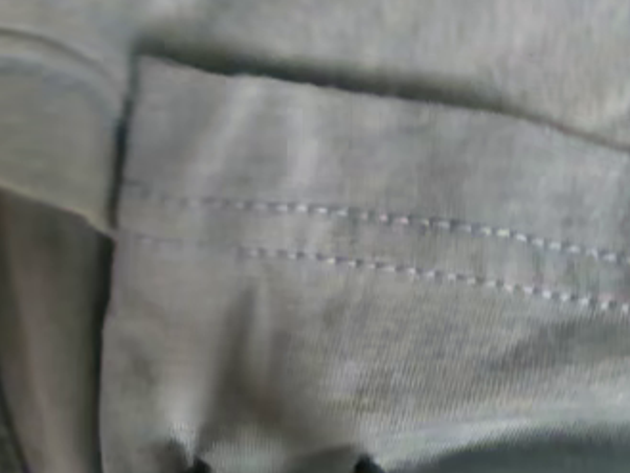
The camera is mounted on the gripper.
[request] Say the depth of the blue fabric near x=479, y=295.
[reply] about 9.5 centimetres
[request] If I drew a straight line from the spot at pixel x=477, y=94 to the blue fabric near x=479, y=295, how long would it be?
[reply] about 3.0 centimetres
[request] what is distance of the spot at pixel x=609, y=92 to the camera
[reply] about 9.3 centimetres
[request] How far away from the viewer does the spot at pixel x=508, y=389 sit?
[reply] about 9.7 centimetres
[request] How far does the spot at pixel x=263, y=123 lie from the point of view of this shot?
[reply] about 9.5 centimetres
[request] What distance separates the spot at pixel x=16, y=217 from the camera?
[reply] about 9.7 centimetres
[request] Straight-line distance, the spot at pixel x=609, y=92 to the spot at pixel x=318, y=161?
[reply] about 4.3 centimetres
